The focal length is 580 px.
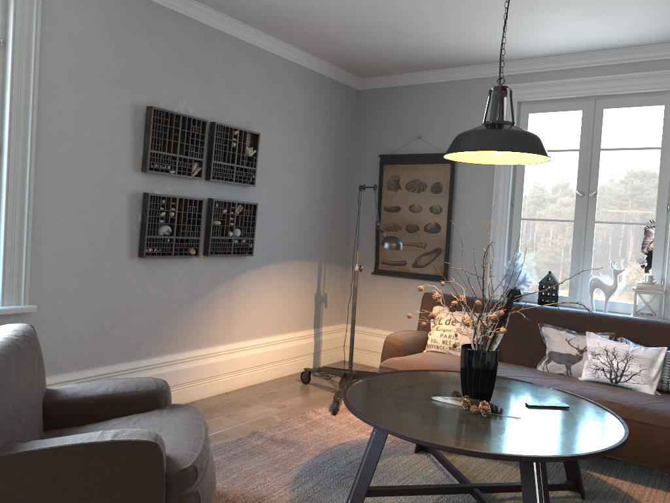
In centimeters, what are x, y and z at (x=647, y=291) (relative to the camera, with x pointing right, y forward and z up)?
(219, 407, -31)

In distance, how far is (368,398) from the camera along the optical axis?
9.09 ft

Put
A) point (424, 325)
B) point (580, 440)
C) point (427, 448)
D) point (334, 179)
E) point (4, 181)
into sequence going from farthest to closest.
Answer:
point (334, 179) → point (427, 448) → point (4, 181) → point (424, 325) → point (580, 440)

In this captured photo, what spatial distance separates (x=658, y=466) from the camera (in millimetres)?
3017

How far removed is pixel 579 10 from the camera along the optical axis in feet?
11.9

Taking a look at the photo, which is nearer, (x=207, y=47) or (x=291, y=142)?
(x=207, y=47)

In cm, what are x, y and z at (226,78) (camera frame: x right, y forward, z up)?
(-79, 424, 123)

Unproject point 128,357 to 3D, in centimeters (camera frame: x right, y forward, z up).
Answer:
(-132, 371, -70)

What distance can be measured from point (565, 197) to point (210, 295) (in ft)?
9.41

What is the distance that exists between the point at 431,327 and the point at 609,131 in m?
2.02

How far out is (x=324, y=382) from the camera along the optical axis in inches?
190

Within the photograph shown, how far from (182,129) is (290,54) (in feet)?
4.39

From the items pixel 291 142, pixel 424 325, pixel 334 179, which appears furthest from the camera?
pixel 334 179

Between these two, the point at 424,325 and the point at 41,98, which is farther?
the point at 41,98

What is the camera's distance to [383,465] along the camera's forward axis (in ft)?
10.3

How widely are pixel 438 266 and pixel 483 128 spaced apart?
2620 mm

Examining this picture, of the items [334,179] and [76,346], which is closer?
[76,346]

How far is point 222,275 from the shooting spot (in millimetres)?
4345

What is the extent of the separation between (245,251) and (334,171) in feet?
4.62

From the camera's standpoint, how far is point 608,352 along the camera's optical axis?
140 inches

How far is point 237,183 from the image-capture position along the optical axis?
14.2ft

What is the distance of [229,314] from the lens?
4.43 m

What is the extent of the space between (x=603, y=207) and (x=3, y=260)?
4067 millimetres
